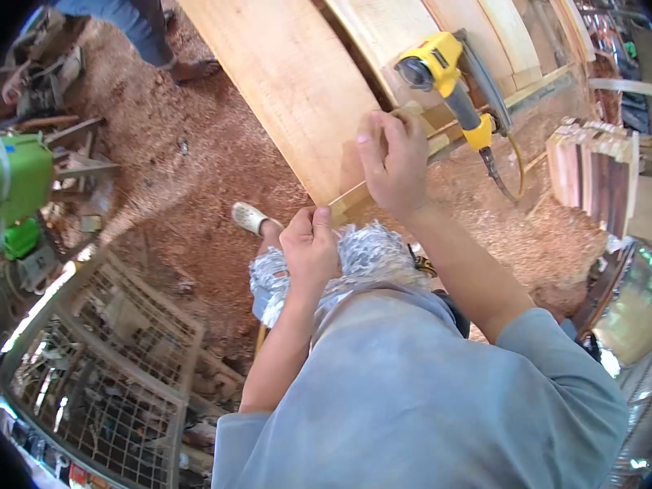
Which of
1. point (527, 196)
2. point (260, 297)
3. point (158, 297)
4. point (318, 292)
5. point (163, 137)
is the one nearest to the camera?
point (318, 292)

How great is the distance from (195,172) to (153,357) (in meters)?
0.856

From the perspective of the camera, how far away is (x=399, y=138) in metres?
0.288

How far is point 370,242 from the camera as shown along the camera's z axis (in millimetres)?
693

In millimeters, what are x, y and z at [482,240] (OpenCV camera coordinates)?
(1118, -28, 1551)

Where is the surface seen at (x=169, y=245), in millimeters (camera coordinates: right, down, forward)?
(-830, 1, 1138)

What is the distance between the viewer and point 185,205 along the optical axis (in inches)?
42.05

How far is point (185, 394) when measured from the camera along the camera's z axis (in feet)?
2.473

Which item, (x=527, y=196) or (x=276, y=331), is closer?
(x=276, y=331)

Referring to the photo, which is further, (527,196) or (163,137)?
(527,196)

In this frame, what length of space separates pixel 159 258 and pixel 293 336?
1185mm

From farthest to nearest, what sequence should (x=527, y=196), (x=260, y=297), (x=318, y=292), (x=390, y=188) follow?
(x=527, y=196)
(x=260, y=297)
(x=318, y=292)
(x=390, y=188)

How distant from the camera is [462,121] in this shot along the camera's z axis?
12.35 inches

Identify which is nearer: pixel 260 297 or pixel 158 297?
pixel 260 297

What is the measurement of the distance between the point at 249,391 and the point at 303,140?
0.375 metres

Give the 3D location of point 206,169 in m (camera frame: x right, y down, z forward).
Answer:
(-0.568, -0.354, 1.048)

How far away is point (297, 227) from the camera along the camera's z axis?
12.87 inches

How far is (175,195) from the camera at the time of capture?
103.8 cm

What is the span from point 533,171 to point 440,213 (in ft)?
6.064

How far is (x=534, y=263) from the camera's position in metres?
1.664

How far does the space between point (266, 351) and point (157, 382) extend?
82.7 cm

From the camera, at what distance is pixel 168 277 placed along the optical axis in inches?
47.13

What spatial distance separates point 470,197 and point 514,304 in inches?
53.25
